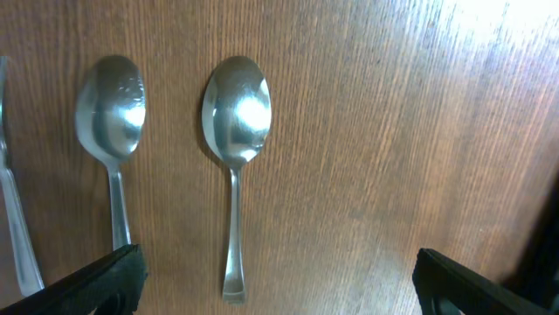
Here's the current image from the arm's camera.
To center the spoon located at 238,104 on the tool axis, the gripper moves 2cm left and 3cm up.
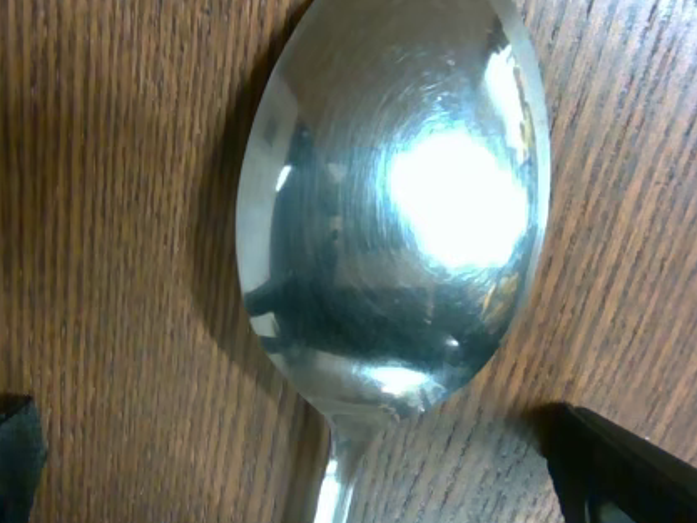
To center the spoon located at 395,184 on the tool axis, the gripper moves 1cm right and 5cm up.
